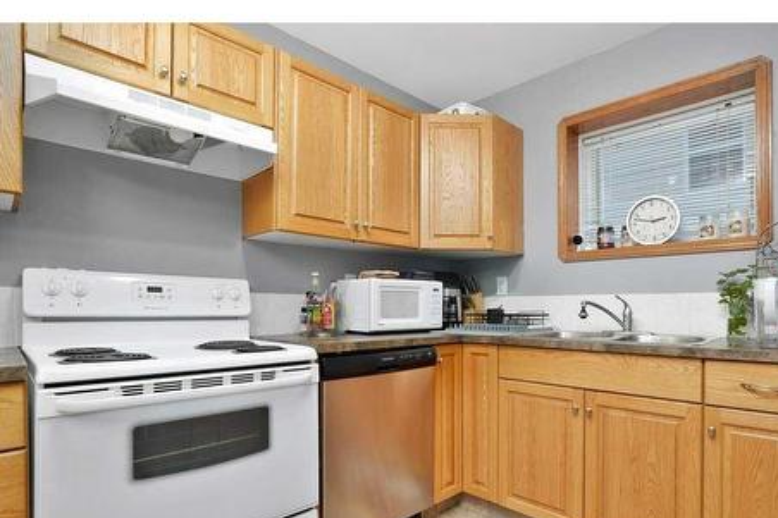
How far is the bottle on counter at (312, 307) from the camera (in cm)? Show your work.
Opposite edges: (313, 271), (310, 335)
True span ~ 32.0 cm
Apparent span = sqrt((313 - 310)**2 + (335 - 271)**2) = 64 px
Focal length ~ 450 px
Distance = focal length * true span / apparent span = 450 * 32.0 / 64 = 225.0 cm
